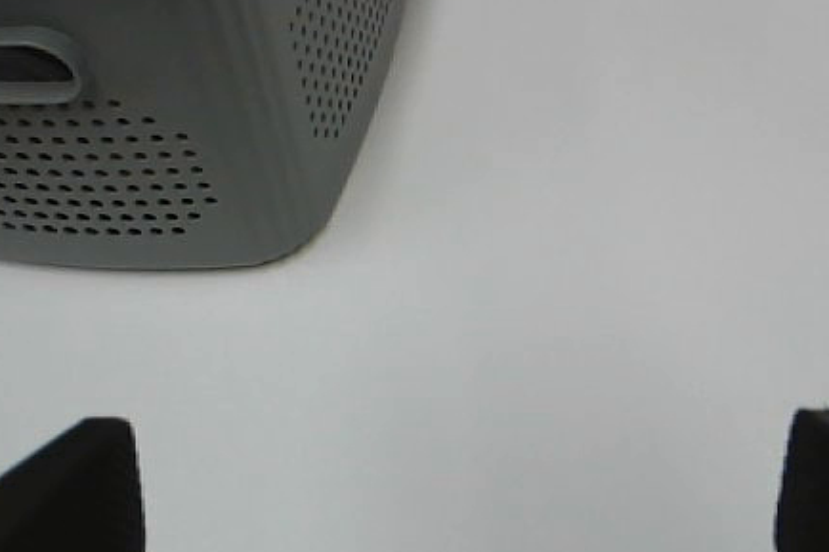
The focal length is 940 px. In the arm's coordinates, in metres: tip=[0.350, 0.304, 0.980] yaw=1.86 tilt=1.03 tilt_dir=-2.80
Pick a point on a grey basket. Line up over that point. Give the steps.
Grey basket: at (235, 106)
Where the gripper would land: below the image
Gap right in the image ≈ -0.098 m
Gap up in the image ≈ 0.226 m
Image right, in the arm's axes = (cos(yaw), sin(yaw)) = (cos(1.86), sin(1.86)) = (-0.285, 0.958)
Image up, in the arm's axes = (-sin(yaw), cos(yaw)) = (-0.958, -0.285)
Move = gap right × image right + gap up × image up = -0.098 × (-0.285, 0.958) + 0.226 × (-0.958, -0.285) = (-0.189, -0.158) m
New position = tip + move = (0.350, 0.304) + (-0.189, -0.158) = (0.161, 0.146) m
Length of the move = √((-0.189)² + (-0.158)²) = 0.246 m
Lined up already (within 0.02 m)? 0.246 ≥ 0.02, so no
